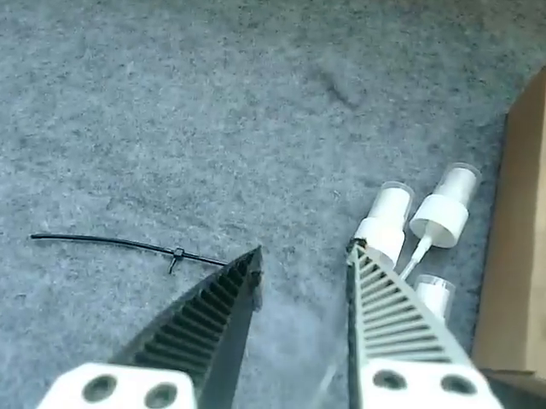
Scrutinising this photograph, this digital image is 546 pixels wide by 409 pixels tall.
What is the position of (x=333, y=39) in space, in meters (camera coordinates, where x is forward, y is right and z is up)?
(0.246, 0.038, 0.105)

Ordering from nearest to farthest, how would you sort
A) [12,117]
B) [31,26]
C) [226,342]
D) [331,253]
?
[226,342] → [331,253] → [12,117] → [31,26]

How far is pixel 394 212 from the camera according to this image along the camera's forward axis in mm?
186

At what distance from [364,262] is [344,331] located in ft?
0.23

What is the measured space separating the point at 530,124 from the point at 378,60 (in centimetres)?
9.4

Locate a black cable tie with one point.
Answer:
(129,244)

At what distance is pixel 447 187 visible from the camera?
7.50 inches

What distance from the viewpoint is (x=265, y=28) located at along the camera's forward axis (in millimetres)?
249

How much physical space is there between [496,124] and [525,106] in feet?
0.07

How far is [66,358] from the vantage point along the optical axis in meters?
0.18

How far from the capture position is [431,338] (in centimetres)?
8.7

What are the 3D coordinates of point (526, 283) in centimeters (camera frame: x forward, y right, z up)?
(15.0, 9.9, -3.1)

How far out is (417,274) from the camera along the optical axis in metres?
0.19

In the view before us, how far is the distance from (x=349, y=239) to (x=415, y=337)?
0.11 m

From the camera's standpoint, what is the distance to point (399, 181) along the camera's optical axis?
210mm

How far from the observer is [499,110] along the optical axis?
0.745ft

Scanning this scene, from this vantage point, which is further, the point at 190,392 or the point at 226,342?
the point at 226,342

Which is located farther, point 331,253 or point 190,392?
point 331,253
